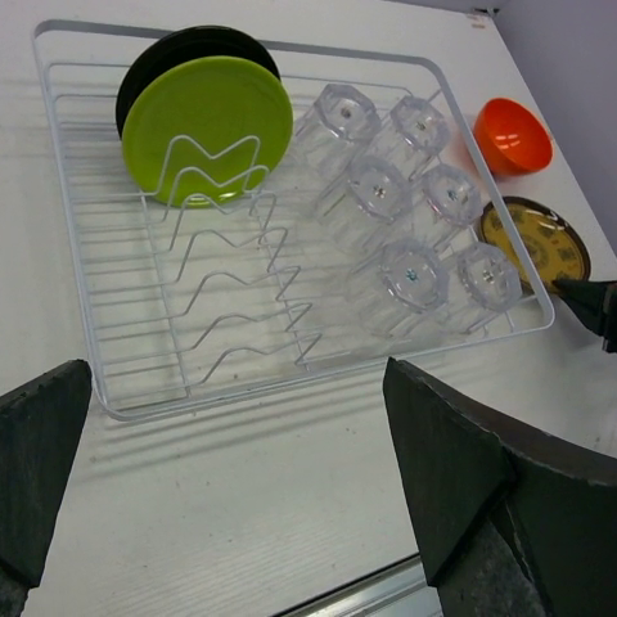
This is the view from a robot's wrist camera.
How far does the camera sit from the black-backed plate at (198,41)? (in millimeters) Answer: 384
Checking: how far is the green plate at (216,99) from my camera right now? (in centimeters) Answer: 39.3
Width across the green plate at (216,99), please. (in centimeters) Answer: 14.6
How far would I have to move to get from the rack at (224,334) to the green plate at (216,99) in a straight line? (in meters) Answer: 0.197
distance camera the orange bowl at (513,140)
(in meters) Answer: 0.672
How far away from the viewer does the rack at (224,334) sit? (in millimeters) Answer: 452
